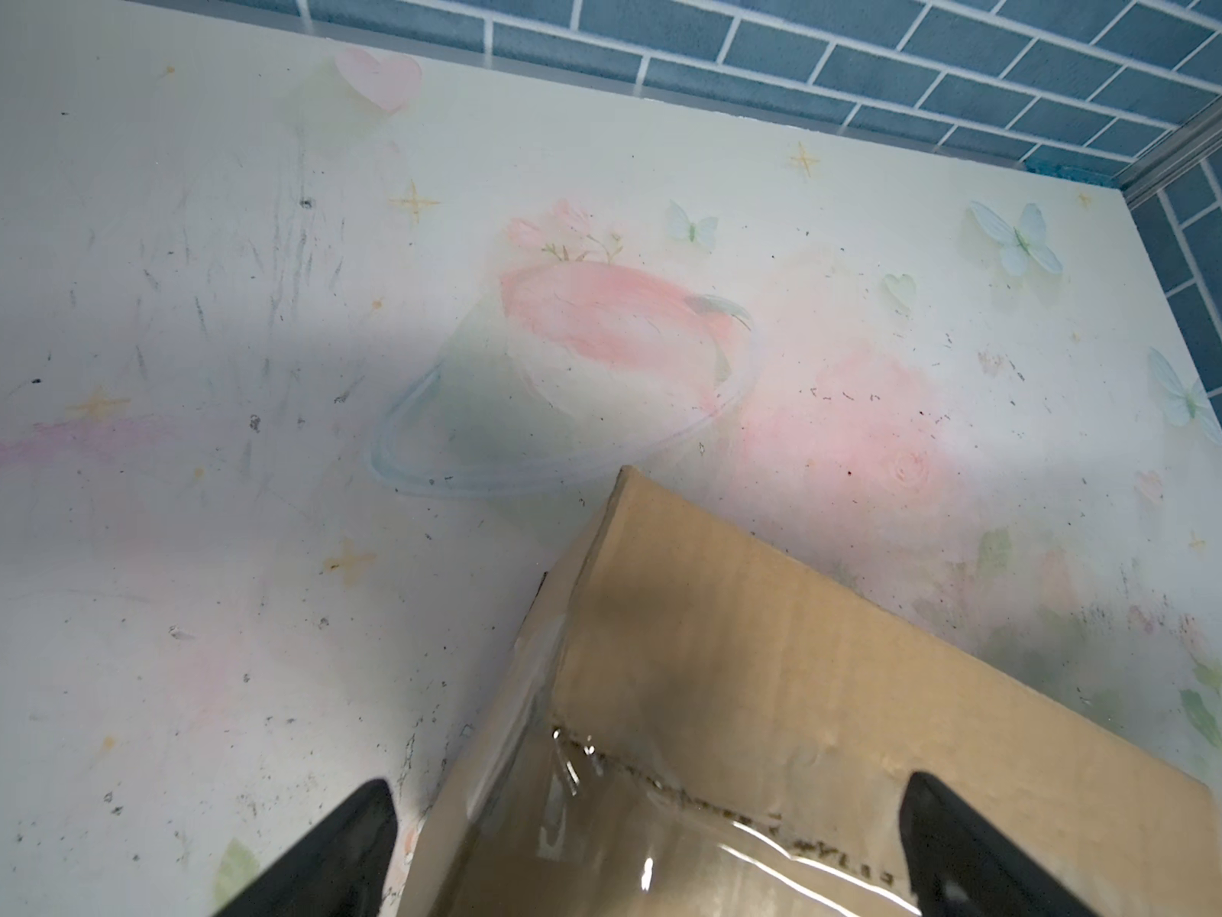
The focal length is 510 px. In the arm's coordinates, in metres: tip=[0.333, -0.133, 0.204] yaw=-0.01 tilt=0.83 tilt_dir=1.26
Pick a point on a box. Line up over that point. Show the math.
Box: pixel (717, 717)
Where the gripper would land: (606, 779)
Offset right in the image ~ 0.028 m
Offset up in the image ~ 0.011 m
Image right, in the arm's axes = (cos(yaw), sin(yaw)) = (cos(-0.01), sin(-0.01)) = (1.000, -0.010)
Image up, in the arm's axes = (-sin(yaw), cos(yaw)) = (0.010, 1.000)
Move = offset right * image right + offset up * image up = 0.028 * (1.000, -0.010) + 0.011 * (0.010, 1.000) = (0.028, 0.011) m
Target = tip + move = (0.333, -0.133) + (0.028, 0.011) = (0.361, -0.122) m
Distance to move = sqrt(0.028**2 + 0.011**2) = 0.030 m
Lined up before moving (within 0.02 m)? 0.030 >= 0.02, so no
